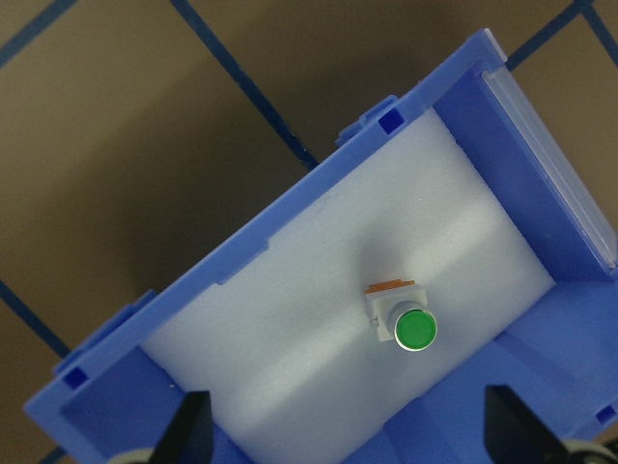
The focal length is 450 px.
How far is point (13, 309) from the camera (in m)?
0.337
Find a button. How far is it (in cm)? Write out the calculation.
Position in the image: (408, 325)
Edge pixels: (395, 335), (436, 325)
Size in pixels = √((436 − 395)² + (335 − 325)²) = 42 px
Actual size ≈ 2.9 cm
Distance from the camera = focal length × actual size / size in pixels = 450 × 2.9 / 42 = 31.1 cm
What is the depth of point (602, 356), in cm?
27.9
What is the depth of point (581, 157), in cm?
36.2
